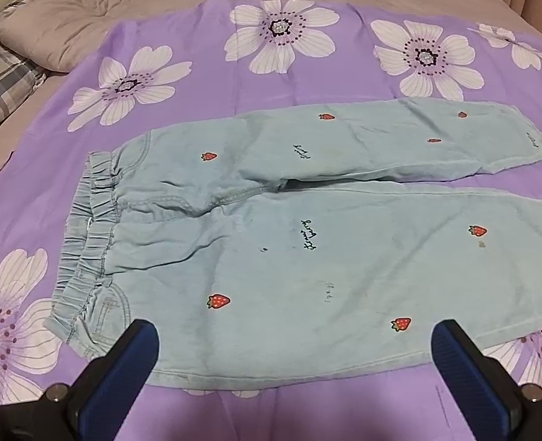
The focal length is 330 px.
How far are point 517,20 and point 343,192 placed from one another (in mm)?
1084

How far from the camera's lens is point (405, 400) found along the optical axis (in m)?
0.19

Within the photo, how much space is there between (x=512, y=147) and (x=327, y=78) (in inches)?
11.88

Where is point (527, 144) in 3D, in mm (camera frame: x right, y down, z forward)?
(382, -120, 370)

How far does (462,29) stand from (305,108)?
0.45 m

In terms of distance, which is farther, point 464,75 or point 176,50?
point 176,50

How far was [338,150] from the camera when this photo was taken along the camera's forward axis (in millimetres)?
333

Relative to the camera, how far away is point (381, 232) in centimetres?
28.1

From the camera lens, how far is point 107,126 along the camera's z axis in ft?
1.44

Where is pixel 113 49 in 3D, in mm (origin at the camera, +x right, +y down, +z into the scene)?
(-327, -347, 542)

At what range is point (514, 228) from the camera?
0.28 meters

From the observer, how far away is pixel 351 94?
0.45 metres

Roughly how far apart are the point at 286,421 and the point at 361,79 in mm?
474

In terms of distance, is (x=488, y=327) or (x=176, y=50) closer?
(x=488, y=327)

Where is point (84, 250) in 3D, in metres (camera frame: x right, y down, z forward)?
(-0.182, 0.028, 0.280)

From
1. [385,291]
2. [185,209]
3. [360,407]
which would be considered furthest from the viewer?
[185,209]

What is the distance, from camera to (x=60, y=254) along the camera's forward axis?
0.914 ft

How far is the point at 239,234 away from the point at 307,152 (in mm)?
114

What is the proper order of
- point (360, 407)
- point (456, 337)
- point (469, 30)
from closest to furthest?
point (456, 337) → point (360, 407) → point (469, 30)

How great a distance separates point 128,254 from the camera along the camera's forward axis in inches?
11.08

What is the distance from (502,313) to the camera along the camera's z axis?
22.0 centimetres

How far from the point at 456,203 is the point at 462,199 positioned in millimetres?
12

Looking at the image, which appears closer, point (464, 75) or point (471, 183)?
point (471, 183)
